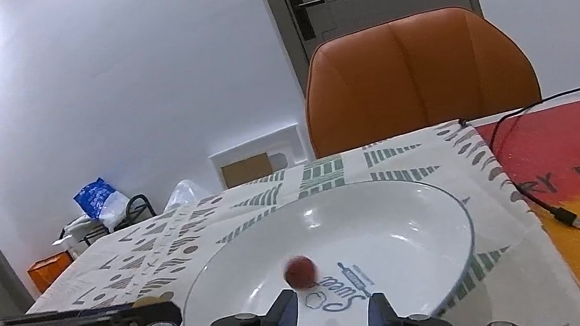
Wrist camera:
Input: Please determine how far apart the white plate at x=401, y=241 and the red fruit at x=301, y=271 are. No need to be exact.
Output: 8 cm
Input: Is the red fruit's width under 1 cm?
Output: no
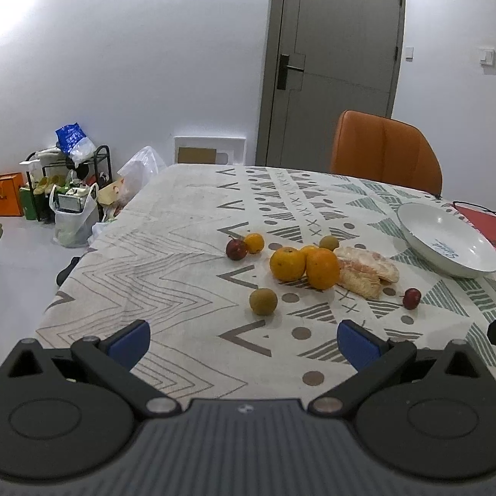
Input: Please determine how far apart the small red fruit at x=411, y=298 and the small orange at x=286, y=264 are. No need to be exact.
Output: 15 cm
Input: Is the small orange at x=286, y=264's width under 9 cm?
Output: yes
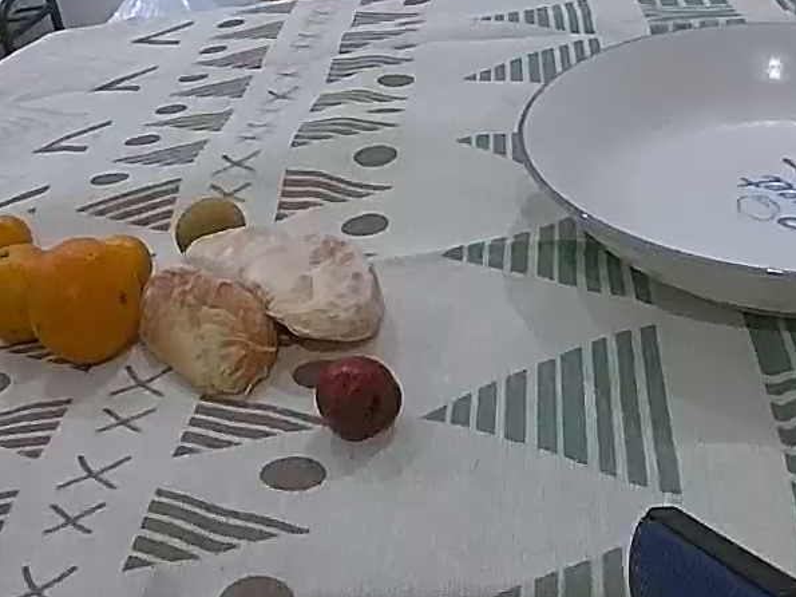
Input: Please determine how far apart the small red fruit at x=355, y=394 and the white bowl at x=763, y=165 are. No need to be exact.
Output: 21 cm
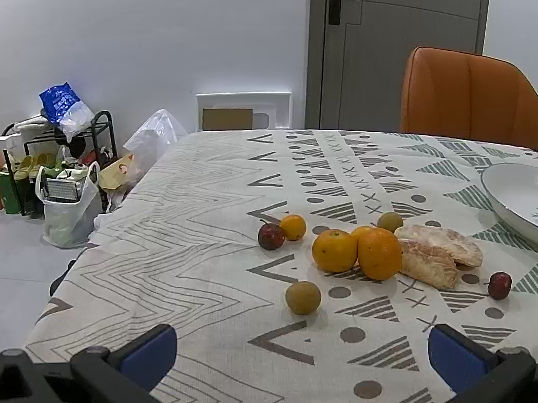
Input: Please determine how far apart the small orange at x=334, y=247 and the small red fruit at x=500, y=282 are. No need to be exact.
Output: 15 cm
